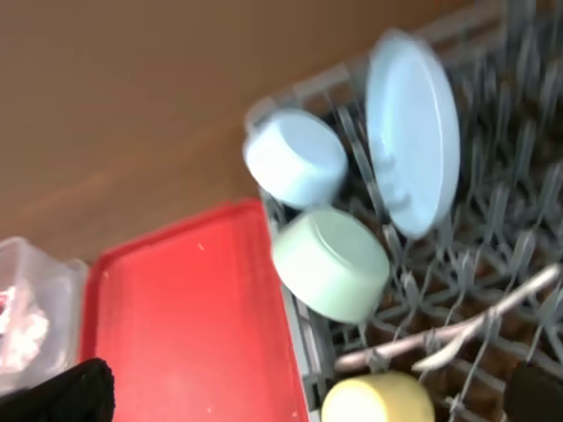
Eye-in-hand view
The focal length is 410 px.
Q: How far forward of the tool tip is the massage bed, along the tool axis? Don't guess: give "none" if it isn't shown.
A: none
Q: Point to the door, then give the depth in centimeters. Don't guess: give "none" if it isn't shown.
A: none
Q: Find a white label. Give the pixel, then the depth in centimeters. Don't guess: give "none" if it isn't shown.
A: none
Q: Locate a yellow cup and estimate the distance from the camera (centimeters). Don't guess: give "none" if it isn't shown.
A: (376, 414), 30.8cm
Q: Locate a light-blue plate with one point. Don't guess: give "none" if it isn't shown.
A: (415, 128)
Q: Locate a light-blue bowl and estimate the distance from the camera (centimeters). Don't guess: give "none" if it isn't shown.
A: (296, 161), 43.2cm
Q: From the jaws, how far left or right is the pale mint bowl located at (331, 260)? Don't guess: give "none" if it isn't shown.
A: Right: 1.9cm
